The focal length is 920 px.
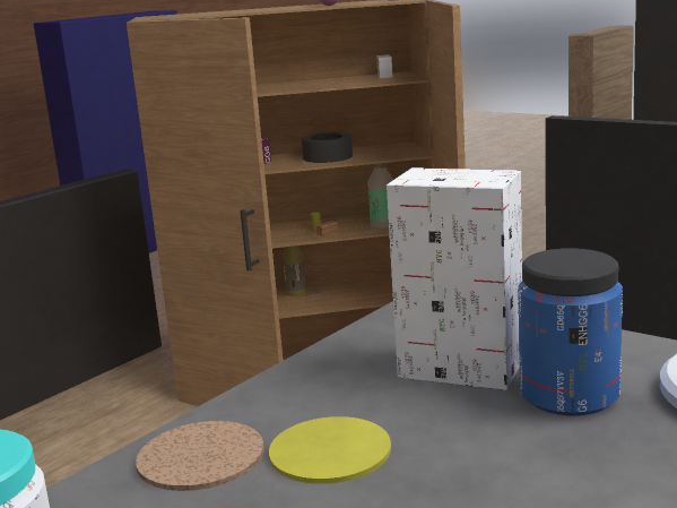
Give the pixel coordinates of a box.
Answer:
(457, 275)

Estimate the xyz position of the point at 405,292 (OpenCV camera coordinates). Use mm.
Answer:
(53, 31, 731)

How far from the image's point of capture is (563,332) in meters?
0.650

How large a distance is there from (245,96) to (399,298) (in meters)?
1.118

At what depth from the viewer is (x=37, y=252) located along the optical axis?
2139 mm

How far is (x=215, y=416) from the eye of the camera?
717mm

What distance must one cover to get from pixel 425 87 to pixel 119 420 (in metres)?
1.016

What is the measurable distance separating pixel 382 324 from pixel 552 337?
24.6 centimetres

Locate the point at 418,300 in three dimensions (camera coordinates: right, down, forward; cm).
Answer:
(6.4, 3.7, 72.8)

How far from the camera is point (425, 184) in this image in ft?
2.288

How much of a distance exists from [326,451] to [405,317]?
0.142 metres

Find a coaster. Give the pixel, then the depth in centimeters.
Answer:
[329,449], 64.7 centimeters

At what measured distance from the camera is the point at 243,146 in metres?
1.815

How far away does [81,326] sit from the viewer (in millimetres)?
2262

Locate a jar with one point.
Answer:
(570, 330)

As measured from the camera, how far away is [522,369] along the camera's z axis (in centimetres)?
68.9

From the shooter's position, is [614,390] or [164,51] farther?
[164,51]

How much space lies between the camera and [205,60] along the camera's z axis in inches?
71.05
